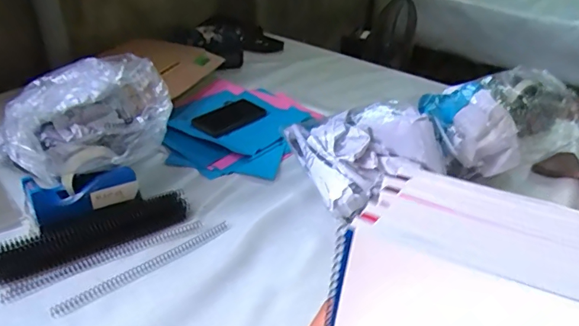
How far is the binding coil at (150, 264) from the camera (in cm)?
64.3
